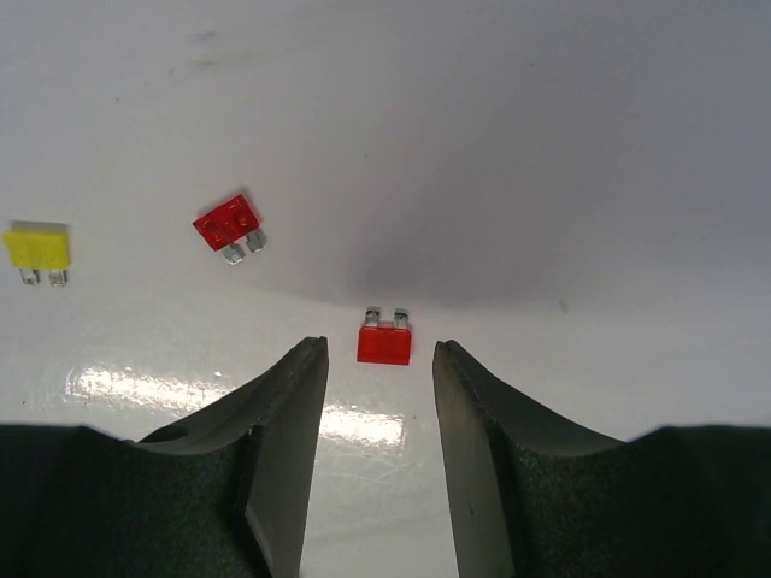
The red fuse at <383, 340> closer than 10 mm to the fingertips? No
